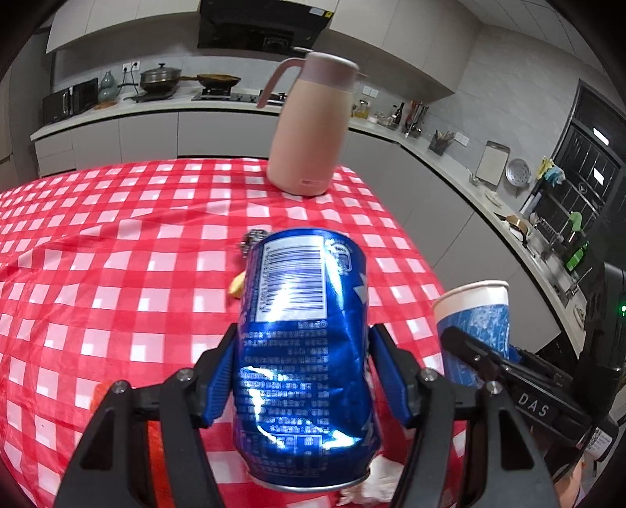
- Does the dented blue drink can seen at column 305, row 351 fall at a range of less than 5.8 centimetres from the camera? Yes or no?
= no
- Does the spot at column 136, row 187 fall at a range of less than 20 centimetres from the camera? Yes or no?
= no
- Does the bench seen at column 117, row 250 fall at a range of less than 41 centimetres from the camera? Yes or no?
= yes
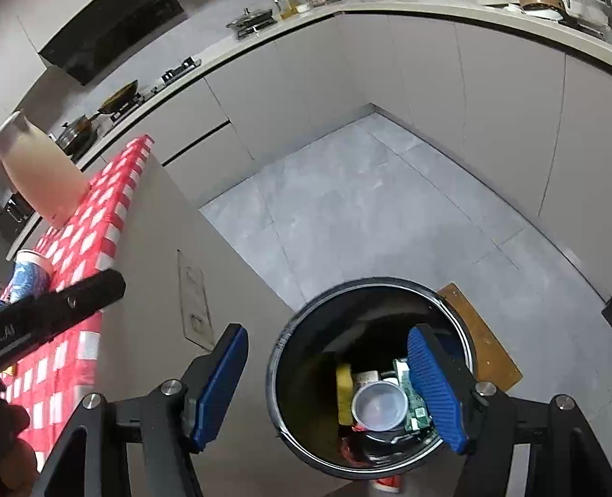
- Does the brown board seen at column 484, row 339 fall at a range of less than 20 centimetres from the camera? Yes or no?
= no
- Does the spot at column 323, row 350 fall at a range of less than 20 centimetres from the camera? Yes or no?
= no
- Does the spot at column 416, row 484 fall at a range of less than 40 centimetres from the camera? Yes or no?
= no
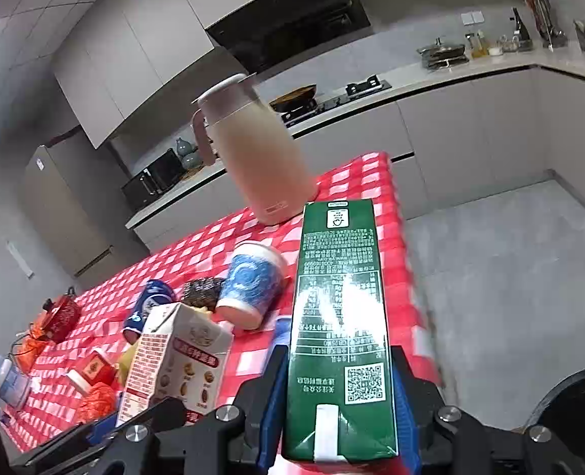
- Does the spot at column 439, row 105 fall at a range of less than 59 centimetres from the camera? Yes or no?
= no
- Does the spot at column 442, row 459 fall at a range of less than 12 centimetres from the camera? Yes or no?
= yes
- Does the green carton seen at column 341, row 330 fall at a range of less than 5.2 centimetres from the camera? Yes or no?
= no
